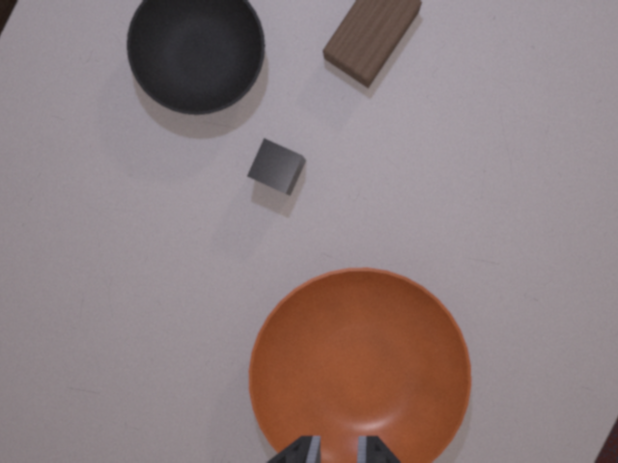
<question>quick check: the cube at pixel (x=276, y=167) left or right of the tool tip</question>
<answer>My answer: left.</answer>
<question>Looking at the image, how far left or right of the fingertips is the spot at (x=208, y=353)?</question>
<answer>14.4 centimeters left to line up with the spot at (x=208, y=353).</answer>
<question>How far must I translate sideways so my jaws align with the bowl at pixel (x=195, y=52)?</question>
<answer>It comes to 15.2 centimeters left.</answer>
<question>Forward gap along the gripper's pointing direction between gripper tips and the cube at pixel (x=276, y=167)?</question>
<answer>29.4 centimeters along the approach axis.</answer>
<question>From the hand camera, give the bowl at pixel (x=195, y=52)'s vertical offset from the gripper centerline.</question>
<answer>It's 21.8 centimeters up.</answer>
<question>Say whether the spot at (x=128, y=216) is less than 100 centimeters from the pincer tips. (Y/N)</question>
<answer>Y</answer>
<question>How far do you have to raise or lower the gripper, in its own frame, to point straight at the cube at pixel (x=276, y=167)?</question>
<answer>That's 11.0 centimeters up, gripper frame.</answer>
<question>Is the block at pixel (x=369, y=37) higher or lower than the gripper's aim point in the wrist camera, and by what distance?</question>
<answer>Nudge it 22.6 centimeters up.</answer>
